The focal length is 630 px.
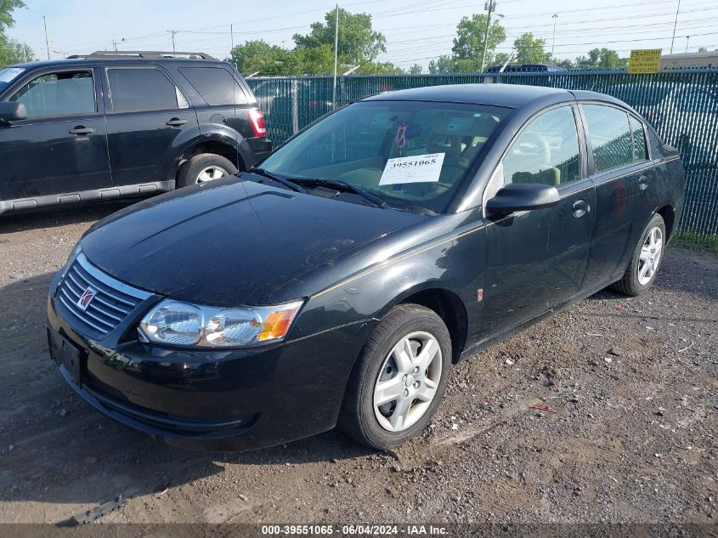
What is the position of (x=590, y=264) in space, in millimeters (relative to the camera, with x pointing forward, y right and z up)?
(4387, 1615, 30)

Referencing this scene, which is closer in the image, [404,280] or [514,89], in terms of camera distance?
[404,280]

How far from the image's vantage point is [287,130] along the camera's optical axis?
37.9 ft

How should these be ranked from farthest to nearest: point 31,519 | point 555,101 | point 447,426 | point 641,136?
point 641,136 > point 555,101 > point 447,426 > point 31,519

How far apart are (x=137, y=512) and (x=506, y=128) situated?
2826mm

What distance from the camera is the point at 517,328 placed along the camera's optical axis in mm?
3941

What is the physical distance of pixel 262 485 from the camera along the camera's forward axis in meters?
2.96

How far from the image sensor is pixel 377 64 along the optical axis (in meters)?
72.0

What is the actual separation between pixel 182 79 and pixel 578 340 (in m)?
5.82

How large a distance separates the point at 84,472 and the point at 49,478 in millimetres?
150

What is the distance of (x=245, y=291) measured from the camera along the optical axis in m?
2.70

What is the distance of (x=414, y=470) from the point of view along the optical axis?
10.2 ft

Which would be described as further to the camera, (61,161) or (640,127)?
(61,161)

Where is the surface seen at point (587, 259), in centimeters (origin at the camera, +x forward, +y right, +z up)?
(432, 157, 6)

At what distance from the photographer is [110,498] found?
284cm

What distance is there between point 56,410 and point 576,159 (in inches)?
141

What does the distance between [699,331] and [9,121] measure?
6840mm

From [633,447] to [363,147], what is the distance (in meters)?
2.40

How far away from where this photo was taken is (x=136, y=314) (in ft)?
8.91

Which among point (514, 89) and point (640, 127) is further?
point (640, 127)

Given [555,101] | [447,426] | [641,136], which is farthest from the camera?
[641,136]

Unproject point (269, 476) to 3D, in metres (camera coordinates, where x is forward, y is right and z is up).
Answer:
(3.03, -0.43, -1.00)

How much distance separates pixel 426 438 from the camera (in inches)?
133
